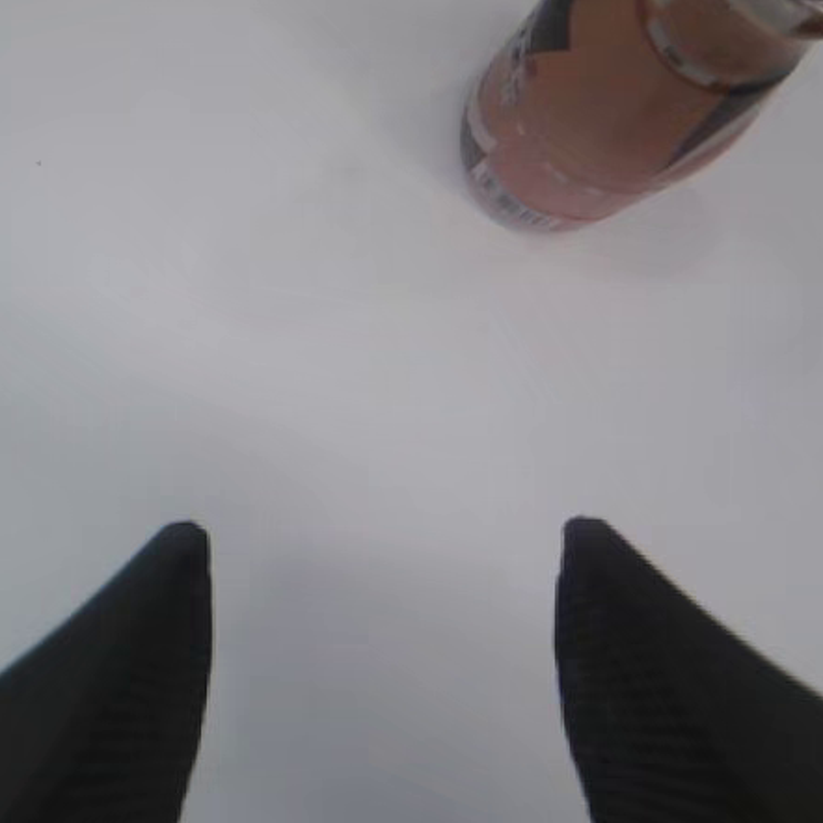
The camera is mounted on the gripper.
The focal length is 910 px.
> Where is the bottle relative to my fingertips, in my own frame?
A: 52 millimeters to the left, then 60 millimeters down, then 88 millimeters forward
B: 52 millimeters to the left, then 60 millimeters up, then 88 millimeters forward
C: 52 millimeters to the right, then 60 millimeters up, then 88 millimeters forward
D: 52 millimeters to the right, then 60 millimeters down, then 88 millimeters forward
C
